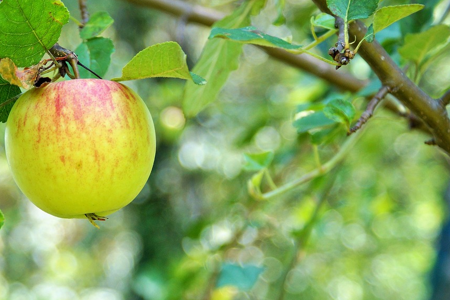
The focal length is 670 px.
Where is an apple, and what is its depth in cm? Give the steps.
Location: (79, 147)
Endpoints: (6, 146), (154, 147)
Size in the image = √((154 − 6)² + (147 − 146)²) = 148 px
Actual size ≈ 7.9 cm
Depth = focal length × actual size ÷ size in the image = 670 × 7.9 ÷ 148 = 35.8 cm
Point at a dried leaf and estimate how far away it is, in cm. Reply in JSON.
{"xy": [12, 71], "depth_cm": 35.5}
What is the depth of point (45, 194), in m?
0.36
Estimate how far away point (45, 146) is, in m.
0.35
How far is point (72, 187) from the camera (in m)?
0.35
